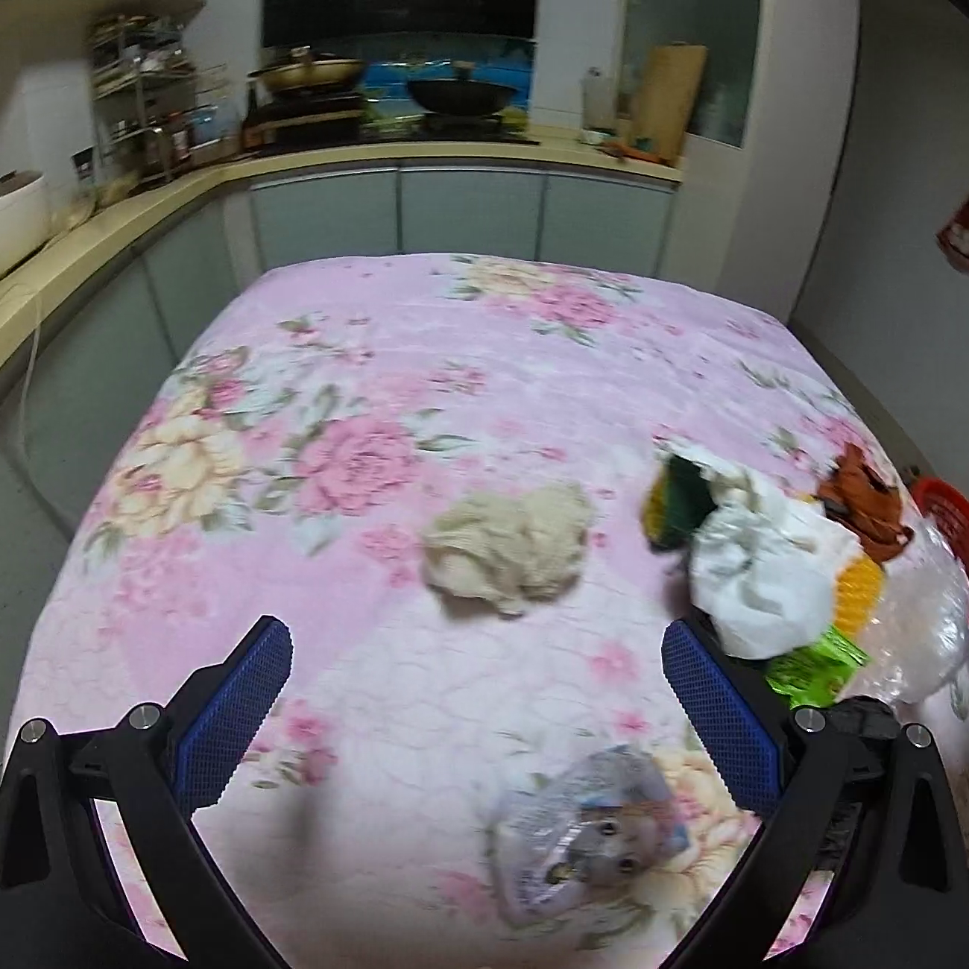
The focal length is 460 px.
From this photo, how wide is the beige crumpled wad?
=> About 7.6 centimeters.
Tell me how far into the scene the pink floral cloth sits, measured from the camera.
=> About 34.2 centimeters.
The brown crumpled bag is how far from the camera?
=> About 21.7 centimeters.
Please tell me the depth of the beige crumpled wad as seen from the camera.
=> About 18.9 centimeters.
Guess how far the green packet is from the lens.
=> About 16.4 centimeters.
